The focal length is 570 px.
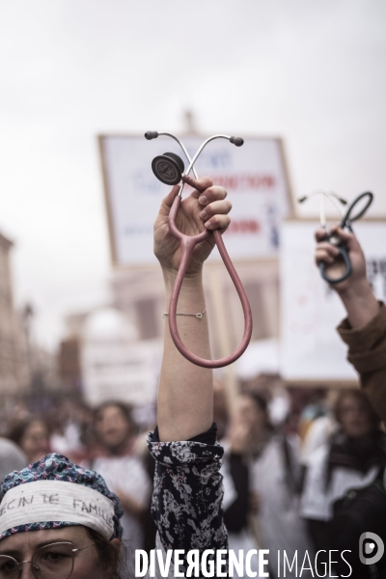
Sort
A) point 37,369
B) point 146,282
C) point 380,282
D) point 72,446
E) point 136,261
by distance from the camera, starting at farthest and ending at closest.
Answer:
point 146,282 → point 37,369 → point 72,446 → point 136,261 → point 380,282

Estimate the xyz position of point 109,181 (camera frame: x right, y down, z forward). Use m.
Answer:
(-0.51, -0.66, 3.47)

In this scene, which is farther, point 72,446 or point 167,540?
point 72,446

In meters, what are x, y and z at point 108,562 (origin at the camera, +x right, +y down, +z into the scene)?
(-0.17, 0.55, 1.15)

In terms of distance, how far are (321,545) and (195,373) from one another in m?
1.67

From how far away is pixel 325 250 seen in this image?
5.03ft

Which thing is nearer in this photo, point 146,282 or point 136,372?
point 136,372

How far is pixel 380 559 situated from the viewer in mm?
1386

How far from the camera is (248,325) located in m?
0.96

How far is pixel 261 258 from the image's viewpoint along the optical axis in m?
3.54

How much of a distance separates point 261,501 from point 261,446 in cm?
44

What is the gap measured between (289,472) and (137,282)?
103ft

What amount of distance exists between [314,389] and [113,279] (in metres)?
29.6

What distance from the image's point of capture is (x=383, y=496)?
5.38 feet

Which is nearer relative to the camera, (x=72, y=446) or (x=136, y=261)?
(x=136, y=261)

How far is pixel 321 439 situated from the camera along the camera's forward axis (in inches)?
161

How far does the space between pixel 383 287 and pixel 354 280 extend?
39.3 inches

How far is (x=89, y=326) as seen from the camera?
1254 centimetres

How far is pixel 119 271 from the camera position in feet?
11.0

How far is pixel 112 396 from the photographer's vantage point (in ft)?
22.6

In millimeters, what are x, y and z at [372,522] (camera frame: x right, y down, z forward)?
(485, 631, 1535)

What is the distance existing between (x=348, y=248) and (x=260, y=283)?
27759mm

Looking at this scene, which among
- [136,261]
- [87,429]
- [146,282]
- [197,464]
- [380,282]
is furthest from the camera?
[146,282]
